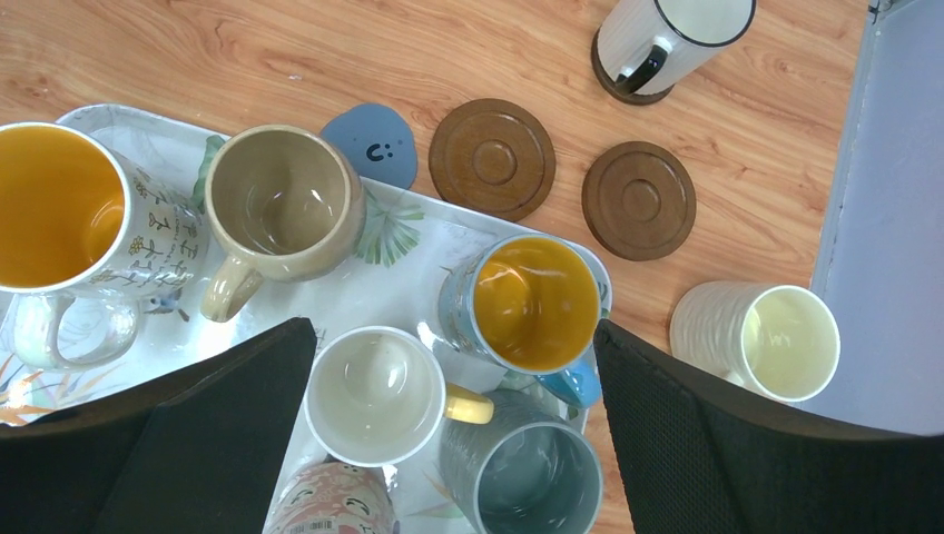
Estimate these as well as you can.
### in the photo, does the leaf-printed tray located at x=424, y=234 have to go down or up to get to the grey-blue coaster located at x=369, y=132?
Up

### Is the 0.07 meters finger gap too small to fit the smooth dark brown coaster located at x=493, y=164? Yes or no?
Yes

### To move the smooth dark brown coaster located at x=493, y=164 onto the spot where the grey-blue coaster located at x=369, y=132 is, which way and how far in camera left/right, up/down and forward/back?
Left 0.104 meters, up 0.023 meters, back 0.015 meters

